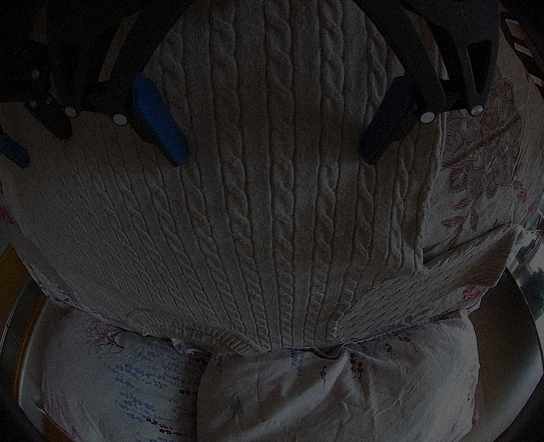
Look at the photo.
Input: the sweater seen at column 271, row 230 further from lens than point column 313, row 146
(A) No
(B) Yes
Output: B
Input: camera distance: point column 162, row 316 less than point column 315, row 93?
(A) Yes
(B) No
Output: B
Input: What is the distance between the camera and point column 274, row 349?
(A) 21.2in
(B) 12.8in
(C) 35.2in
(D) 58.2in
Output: B
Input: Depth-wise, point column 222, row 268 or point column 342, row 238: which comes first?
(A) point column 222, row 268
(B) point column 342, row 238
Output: B
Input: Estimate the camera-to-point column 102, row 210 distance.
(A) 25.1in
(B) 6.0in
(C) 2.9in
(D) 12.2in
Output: B
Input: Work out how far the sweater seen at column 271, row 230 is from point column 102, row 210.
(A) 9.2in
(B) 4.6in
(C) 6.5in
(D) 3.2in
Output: C
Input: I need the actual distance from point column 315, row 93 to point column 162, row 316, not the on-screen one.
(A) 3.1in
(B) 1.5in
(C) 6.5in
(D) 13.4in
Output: D
